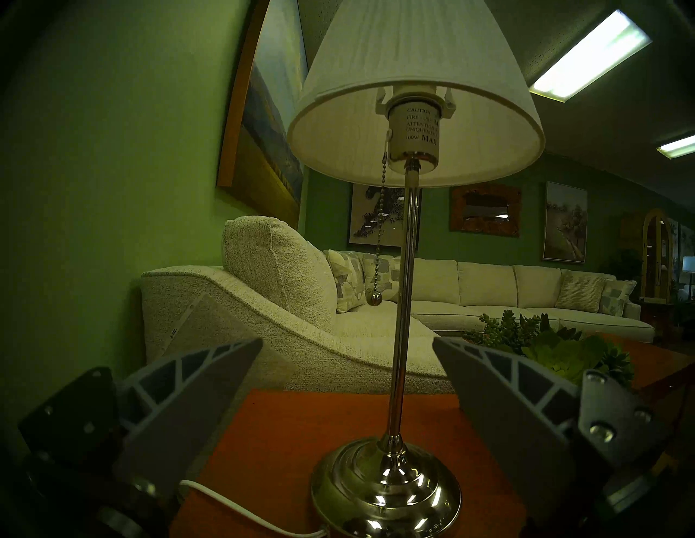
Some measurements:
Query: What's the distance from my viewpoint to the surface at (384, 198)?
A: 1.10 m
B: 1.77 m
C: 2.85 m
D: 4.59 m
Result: C
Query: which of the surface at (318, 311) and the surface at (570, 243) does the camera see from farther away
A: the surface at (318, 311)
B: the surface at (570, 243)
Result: B
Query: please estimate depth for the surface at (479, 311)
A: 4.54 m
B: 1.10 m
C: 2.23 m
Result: C
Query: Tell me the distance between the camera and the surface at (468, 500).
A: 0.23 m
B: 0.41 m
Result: A
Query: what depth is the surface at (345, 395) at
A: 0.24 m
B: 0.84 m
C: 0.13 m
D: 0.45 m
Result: D
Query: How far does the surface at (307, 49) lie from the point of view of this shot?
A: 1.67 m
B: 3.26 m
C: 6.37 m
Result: A
